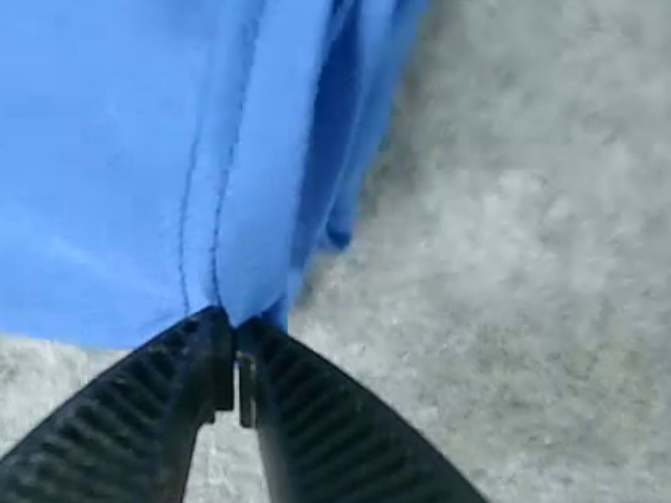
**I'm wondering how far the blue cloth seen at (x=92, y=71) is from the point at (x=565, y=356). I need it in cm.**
About 12.0 cm

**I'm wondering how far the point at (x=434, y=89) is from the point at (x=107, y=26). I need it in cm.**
About 6.0 cm

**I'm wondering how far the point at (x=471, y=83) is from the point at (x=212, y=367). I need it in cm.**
About 6.9 cm

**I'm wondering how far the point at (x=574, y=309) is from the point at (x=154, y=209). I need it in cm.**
About 9.3 cm

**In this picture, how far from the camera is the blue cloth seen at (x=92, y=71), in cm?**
About 13.5 cm

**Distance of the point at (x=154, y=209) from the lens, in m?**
About 0.150 m

